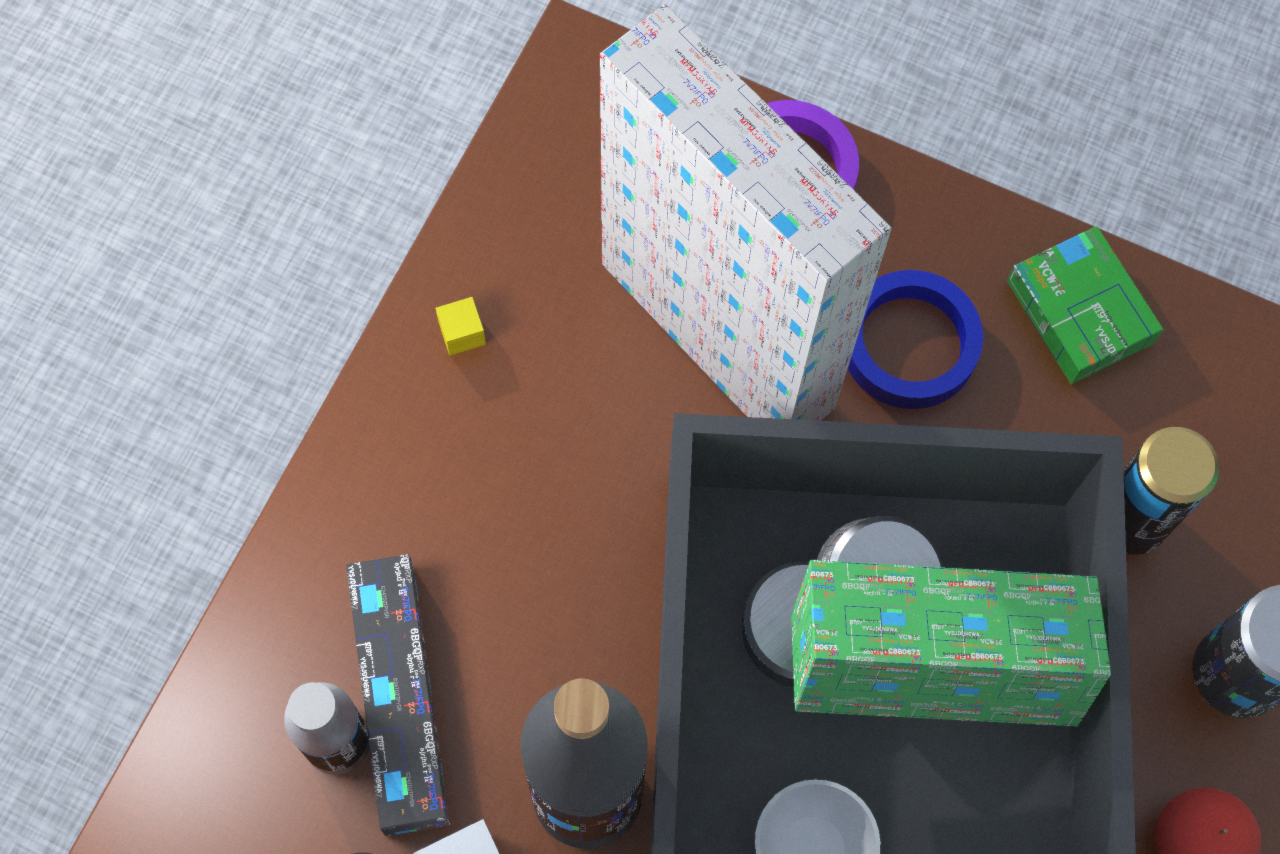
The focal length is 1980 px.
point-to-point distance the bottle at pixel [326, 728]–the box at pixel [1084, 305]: 2.1 ft
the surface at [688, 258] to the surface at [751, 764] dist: 1.2 ft
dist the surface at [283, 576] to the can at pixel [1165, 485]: 2.0 ft
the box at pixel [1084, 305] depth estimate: 4.8 ft
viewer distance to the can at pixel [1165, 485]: 4.3 ft
